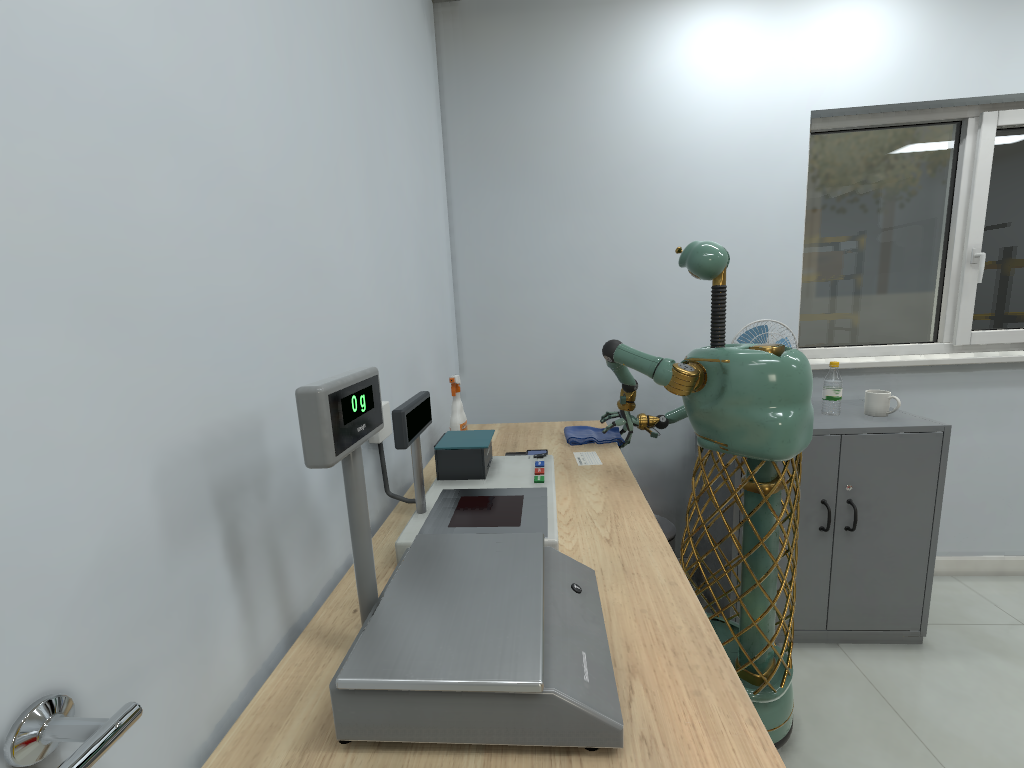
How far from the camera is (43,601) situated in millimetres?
374

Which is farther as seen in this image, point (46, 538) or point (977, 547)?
point (977, 547)

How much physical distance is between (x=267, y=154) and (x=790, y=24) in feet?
7.206

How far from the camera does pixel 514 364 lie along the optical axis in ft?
7.043

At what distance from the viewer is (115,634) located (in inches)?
17.08

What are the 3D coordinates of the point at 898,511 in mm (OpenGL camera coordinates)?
(1451, -479, -1662)

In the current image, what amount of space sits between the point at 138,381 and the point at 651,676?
0.715m

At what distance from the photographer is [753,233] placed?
6.452ft

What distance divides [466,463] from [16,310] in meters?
0.880

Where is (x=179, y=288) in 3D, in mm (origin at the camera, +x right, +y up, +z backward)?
(-395, 113, -526)

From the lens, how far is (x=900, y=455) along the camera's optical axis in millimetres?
1626

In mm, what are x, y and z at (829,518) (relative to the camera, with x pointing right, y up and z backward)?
(1176, -498, -1640)

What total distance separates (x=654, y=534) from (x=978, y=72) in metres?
2.402

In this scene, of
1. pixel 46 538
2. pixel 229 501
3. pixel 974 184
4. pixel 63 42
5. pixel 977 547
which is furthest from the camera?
pixel 977 547

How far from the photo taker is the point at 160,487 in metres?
0.490

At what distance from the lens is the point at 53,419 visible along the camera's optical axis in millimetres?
387

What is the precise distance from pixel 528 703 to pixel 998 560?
288.3 cm

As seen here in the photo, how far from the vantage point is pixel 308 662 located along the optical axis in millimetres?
649

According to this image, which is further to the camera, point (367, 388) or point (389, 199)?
point (389, 199)

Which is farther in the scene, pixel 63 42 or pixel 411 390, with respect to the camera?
pixel 411 390

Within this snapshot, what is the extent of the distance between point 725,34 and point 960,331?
1.696 metres

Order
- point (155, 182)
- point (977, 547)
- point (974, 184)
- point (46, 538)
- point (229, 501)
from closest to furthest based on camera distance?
1. point (46, 538)
2. point (155, 182)
3. point (229, 501)
4. point (974, 184)
5. point (977, 547)

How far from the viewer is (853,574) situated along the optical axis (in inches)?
67.61
